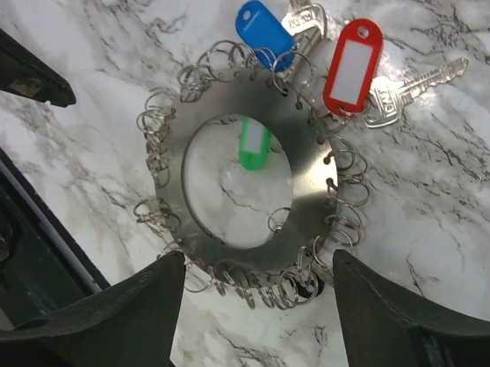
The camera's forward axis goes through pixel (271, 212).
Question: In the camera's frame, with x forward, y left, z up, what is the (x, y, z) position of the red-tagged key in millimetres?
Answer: [176, -45, 86]

